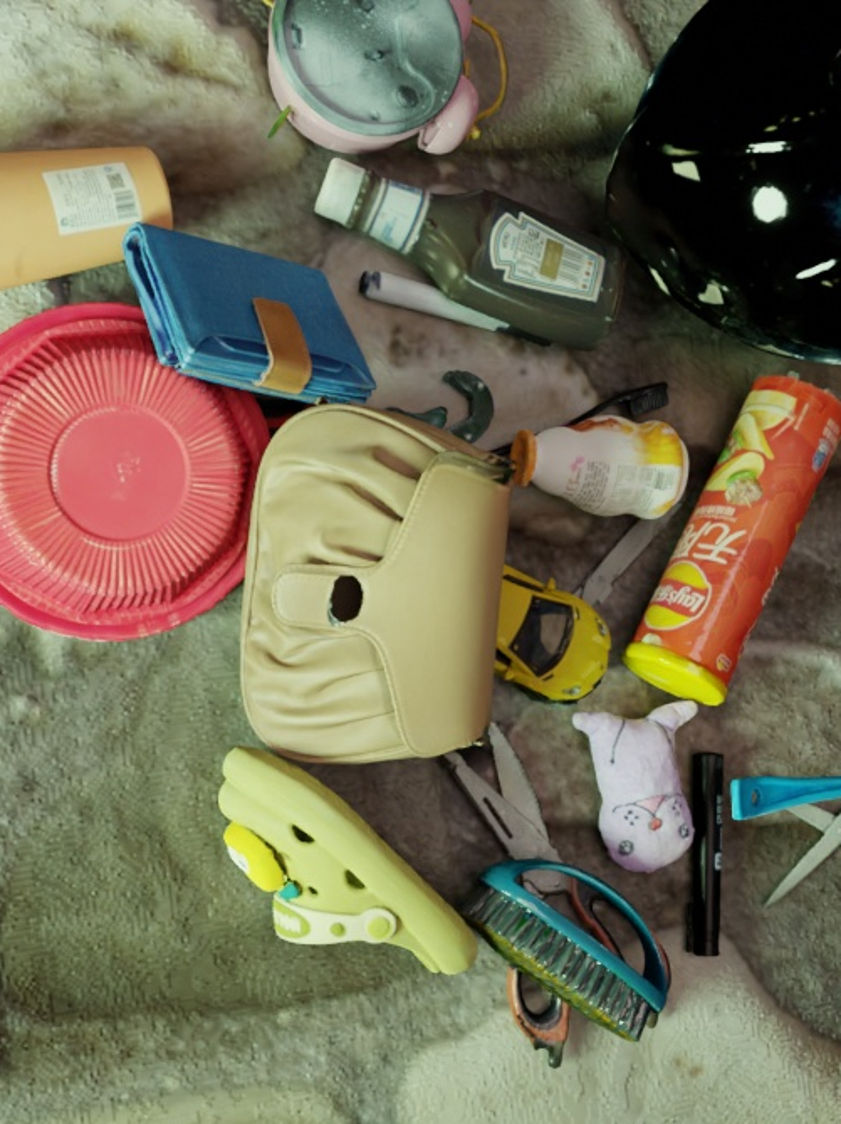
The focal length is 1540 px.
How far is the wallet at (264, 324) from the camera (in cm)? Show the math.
Edge pixels: (126, 233), (371, 394)
Real span parallel to the image plane ≈ 16.6 cm
Span in the image = √((371 - 126)² + (394 - 233)²) = 293 px
Depth = focal length × real span / span in the image = 1540 × 16.6 / 293 = 87.2 cm
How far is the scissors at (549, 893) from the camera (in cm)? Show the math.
Edge pixels: (444, 755), (634, 1041)
Real span parallel to the image plane ≈ 21.5 cm
Span in the image = √((634 - 444)² + (1041 - 755)²) = 343 px
Depth = focal length × real span / span in the image = 1540 × 21.5 / 343 = 96.5 cm
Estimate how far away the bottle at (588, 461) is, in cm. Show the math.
Edge pixels: (510, 458), (689, 470)
Real span parallel to the image plane ≈ 11.3 cm
Span in the image = √((689 - 510)² + (470 - 458)²) = 179 px
Depth = focal length × real span / span in the image = 1540 × 11.3 / 179 = 97.2 cm
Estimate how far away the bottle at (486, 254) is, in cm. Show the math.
Edge pixels: (323, 179), (615, 313)
Real span parallel to the image plane ≈ 20.0 cm
Span in the image = √((615 - 323)² + (313 - 179)²) = 321 px
Depth = focal length × real span / span in the image = 1540 × 20.0 / 321 = 96.0 cm
